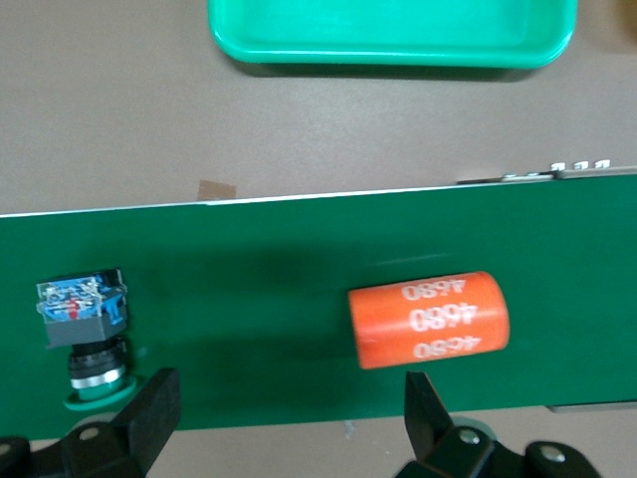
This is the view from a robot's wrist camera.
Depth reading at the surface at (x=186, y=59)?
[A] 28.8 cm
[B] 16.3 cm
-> [A] 28.8 cm
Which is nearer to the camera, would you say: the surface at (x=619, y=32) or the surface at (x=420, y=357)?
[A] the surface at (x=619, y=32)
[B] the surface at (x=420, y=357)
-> [B] the surface at (x=420, y=357)
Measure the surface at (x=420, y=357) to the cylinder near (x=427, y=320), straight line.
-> 2.2 cm
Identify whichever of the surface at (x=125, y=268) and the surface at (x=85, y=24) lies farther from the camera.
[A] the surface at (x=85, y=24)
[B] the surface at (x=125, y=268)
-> [A] the surface at (x=85, y=24)
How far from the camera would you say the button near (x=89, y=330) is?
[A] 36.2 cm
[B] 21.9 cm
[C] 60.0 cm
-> [B] 21.9 cm
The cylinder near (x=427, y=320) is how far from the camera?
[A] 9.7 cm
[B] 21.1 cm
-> [B] 21.1 cm
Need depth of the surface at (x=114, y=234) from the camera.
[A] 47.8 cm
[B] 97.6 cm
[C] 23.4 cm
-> [C] 23.4 cm
